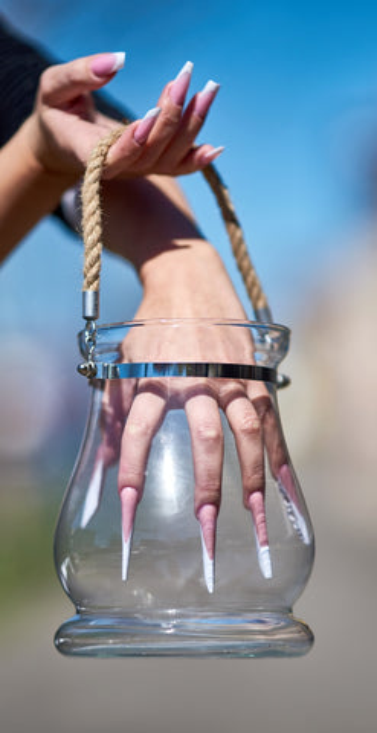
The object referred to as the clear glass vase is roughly 18 cm long.
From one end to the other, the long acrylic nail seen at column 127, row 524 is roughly 5 cm.
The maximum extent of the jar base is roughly 13 cm.
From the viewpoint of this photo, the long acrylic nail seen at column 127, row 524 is 69 cm away.
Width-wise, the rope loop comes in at 10 cm.
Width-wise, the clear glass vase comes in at 12 cm.
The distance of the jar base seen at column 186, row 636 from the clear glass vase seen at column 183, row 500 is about 7 cm.
